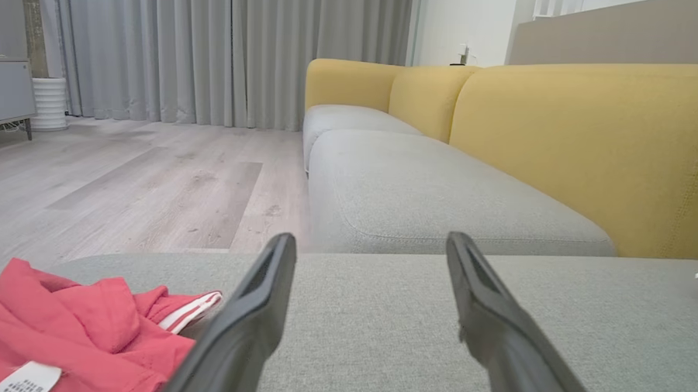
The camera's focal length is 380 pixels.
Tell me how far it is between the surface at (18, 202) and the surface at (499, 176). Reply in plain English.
The segment joining the surface at (18, 202) and the surface at (499, 176) has a length of 1752 mm.
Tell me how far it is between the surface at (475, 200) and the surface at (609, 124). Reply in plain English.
The segment joining the surface at (475, 200) and the surface at (609, 124) has a length of 362 mm.
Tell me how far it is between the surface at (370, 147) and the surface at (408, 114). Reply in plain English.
The segment joining the surface at (370, 147) and the surface at (408, 114) has a length of 1141 mm.
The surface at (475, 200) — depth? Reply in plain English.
The surface at (475, 200) has a depth from the camera of 750 mm.
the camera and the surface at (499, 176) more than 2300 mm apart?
No.
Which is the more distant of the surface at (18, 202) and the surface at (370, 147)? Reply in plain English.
Ranking the surface at (18, 202) and the surface at (370, 147) by depth, the farther comes out as the surface at (18, 202).
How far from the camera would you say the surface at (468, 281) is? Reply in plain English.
The range from the camera to the surface at (468, 281) is 83 mm.
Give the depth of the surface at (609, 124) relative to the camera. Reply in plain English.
From where the picture was taken, the surface at (609, 124) is about 798 mm away.
